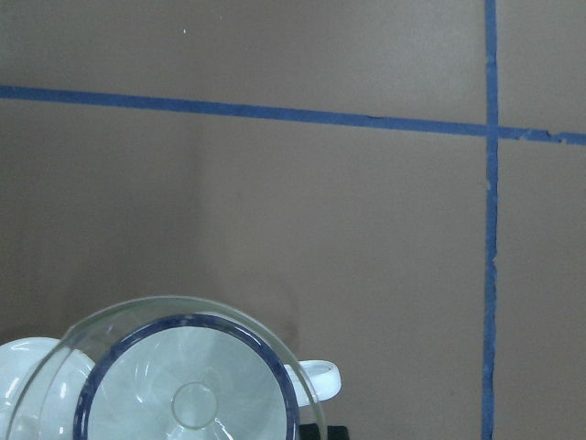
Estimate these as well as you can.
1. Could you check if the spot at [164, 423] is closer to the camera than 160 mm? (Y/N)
N
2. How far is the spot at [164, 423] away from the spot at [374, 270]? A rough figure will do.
~18 cm
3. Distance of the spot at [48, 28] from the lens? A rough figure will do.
~33 cm
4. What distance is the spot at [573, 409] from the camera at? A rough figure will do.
~32 cm
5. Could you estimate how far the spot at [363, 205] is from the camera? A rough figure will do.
~33 cm
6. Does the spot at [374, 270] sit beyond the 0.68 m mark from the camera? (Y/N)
N
